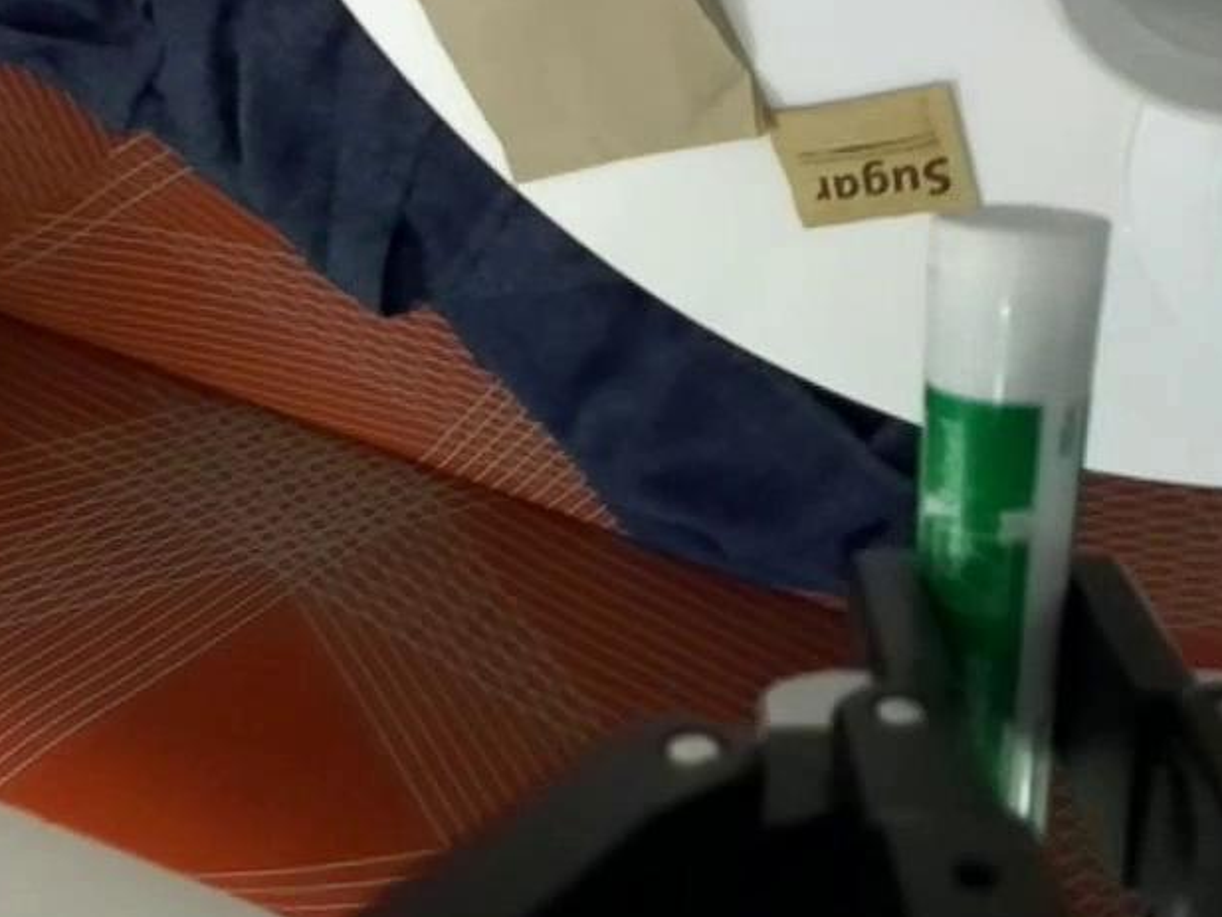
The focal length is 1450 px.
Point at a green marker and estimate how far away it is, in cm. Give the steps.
Location: (995, 513)
Opposite edges: (916, 506), (1073, 523)
Apparent size = √((1073 - 916)² + (523 - 506)²) = 158 px
Real size ≈ 1.6 cm
Distance = focal length × real size / apparent size = 1450 × 1.6 / 158 = 14.7 cm
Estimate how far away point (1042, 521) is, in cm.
15.1
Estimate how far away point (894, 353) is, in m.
0.534
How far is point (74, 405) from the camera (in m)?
1.181
